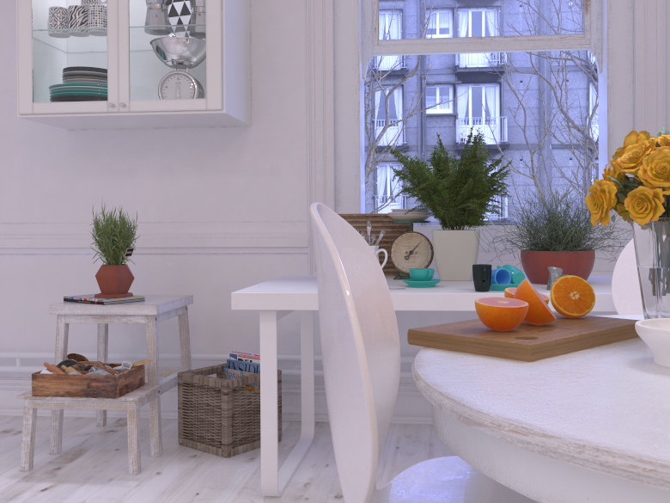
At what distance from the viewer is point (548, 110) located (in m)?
6.29

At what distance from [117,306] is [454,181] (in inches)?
49.8

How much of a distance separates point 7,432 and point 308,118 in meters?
1.74

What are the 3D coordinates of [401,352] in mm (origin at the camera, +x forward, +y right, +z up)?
(3187, 279, -423)

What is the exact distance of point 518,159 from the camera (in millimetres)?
6343

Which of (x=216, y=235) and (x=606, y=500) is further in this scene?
(x=216, y=235)

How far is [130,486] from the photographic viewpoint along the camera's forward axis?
95.9 inches

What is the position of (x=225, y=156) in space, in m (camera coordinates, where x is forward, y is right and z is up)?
(3.26, -0.47, 0.40)

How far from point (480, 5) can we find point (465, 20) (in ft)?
0.30

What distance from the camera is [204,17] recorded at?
2.85m

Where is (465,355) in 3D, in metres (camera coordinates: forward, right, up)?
(1.08, 0.19, -0.15)

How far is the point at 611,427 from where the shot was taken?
2.26ft

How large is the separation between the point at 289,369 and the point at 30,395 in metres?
1.06

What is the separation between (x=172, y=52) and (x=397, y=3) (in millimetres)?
1030

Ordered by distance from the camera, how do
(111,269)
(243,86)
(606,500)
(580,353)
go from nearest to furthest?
(606,500), (580,353), (111,269), (243,86)

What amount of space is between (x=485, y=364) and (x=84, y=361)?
1.96 metres

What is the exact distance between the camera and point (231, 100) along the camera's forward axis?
2937mm

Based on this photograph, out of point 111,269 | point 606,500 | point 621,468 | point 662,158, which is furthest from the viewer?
point 111,269

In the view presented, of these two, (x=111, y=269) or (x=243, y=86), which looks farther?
(x=243, y=86)

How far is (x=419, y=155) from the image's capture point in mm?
6455

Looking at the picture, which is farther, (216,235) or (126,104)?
(216,235)

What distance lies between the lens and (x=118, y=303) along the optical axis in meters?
2.78

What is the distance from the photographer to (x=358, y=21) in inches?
126
